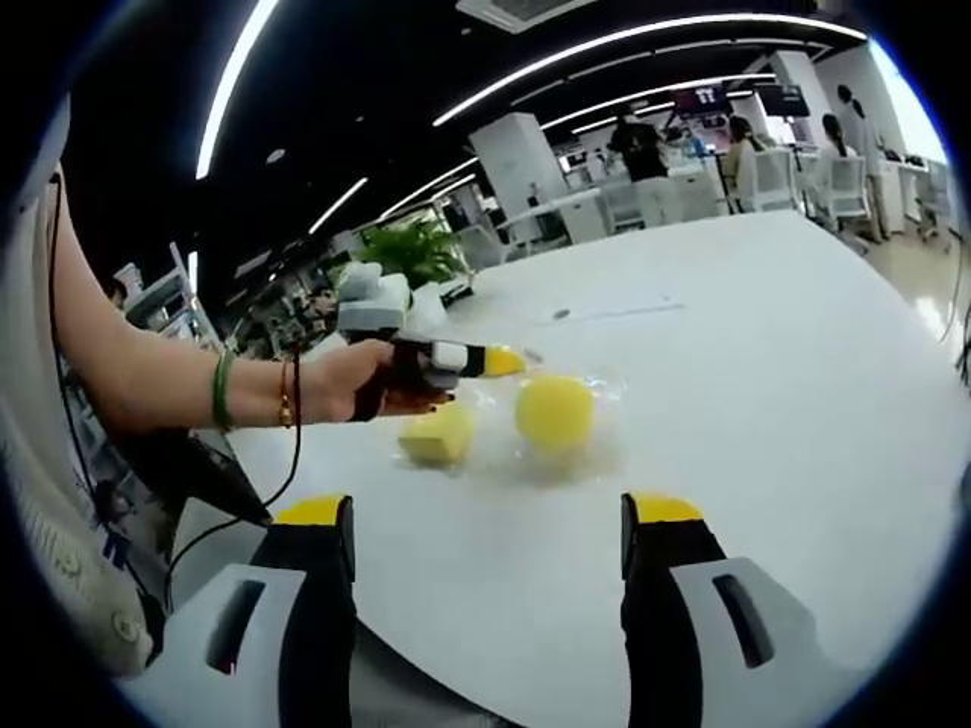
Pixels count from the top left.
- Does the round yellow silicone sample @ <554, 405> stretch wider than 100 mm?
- No.
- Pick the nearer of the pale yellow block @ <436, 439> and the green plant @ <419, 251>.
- The pale yellow block.
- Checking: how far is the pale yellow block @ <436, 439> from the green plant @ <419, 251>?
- 610 mm.
